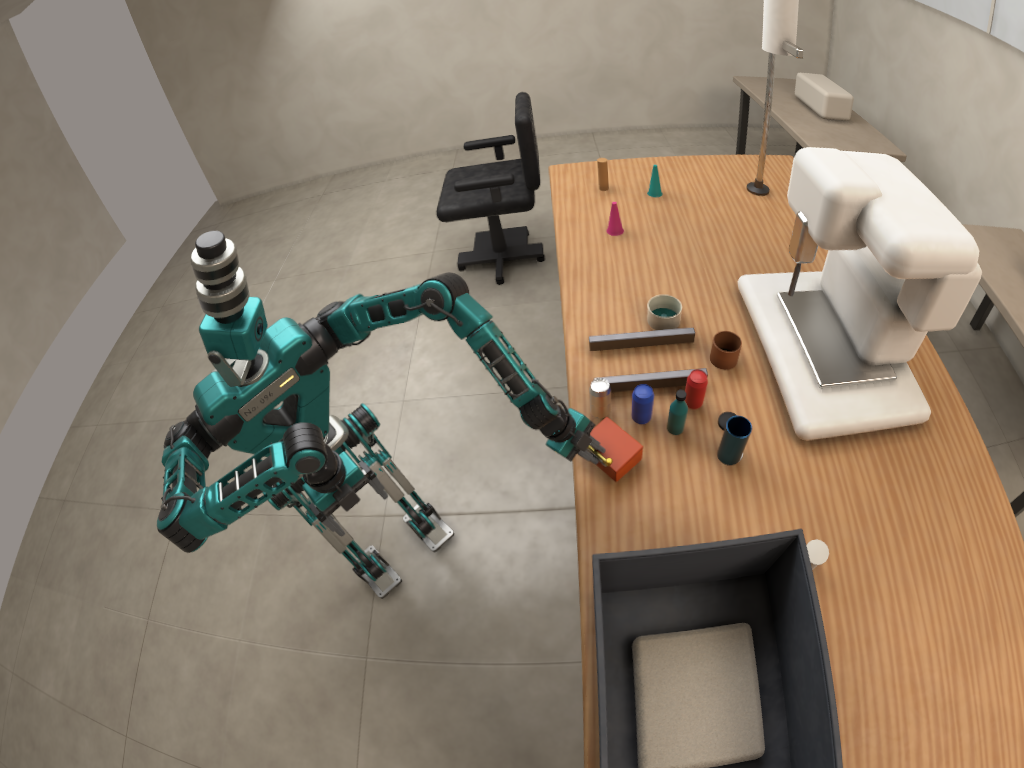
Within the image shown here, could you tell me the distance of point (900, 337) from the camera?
40.14 inches

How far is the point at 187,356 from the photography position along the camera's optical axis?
2.94m

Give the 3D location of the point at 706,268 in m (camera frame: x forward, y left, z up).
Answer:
(1.553, -0.639, 0.380)

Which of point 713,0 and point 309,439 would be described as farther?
point 713,0

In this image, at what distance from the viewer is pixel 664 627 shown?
35.32 inches

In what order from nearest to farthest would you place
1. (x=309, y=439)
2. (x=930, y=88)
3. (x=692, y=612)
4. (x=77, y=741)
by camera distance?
(x=309, y=439) < (x=692, y=612) < (x=77, y=741) < (x=930, y=88)

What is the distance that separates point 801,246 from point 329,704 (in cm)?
208.1

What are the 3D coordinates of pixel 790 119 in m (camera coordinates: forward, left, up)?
(2.444, -1.679, 1.594)

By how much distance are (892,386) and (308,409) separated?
1.49 m

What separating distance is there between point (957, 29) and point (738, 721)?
11.845 feet

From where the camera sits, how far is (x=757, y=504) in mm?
1035

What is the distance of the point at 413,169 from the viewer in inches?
158.61

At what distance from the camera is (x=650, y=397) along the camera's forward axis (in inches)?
45.00

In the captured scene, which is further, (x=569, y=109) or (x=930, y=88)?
(x=569, y=109)

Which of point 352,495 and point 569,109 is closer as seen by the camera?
point 352,495

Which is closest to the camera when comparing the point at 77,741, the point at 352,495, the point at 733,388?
the point at 352,495

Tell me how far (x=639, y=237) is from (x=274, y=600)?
202.2cm

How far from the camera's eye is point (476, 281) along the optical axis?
9.437 ft

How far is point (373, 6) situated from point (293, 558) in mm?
3886

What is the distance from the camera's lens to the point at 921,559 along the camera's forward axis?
0.85 meters

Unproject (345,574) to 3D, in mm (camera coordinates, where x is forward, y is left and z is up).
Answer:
(1859, 668, -764)

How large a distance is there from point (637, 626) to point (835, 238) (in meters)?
0.92

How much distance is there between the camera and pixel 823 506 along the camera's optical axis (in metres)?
0.99
